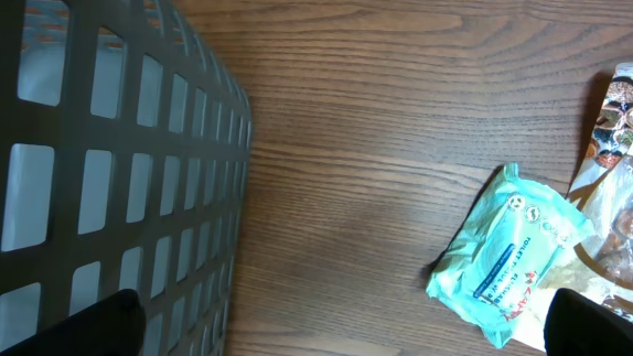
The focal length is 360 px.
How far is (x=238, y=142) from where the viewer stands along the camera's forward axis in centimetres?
26.9

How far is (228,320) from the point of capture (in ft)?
1.08

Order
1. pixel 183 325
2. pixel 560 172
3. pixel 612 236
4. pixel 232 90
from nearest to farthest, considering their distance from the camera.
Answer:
pixel 183 325, pixel 232 90, pixel 612 236, pixel 560 172

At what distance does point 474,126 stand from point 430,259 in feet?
0.38

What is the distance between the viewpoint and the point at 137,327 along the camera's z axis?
0.09 meters

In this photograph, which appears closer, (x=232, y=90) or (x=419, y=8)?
(x=232, y=90)

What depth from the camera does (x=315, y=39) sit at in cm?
31.4

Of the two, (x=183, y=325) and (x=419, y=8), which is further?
(x=419, y=8)

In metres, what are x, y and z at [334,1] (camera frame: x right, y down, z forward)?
(0.016, -0.153, 0.311)

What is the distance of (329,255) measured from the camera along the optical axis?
0.31 m

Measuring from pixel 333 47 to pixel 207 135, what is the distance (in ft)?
0.53

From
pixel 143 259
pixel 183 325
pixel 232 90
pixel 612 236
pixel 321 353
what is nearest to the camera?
pixel 143 259

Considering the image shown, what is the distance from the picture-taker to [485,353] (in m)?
0.29

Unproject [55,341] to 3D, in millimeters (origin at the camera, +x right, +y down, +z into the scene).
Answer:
(-49, 30, 66)

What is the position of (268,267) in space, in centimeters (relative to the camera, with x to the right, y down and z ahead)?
(-4.3, 8.1, 32.2)

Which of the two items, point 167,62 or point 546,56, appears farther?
point 546,56

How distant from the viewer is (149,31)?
13.0 centimetres

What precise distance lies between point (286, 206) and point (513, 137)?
0.650 feet

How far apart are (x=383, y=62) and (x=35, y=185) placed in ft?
1.09

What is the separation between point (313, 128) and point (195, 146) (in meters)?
0.15

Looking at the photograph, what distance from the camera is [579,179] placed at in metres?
0.27

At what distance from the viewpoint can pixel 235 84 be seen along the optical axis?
0.820 ft

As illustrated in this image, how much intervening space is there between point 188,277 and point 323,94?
7.48 inches
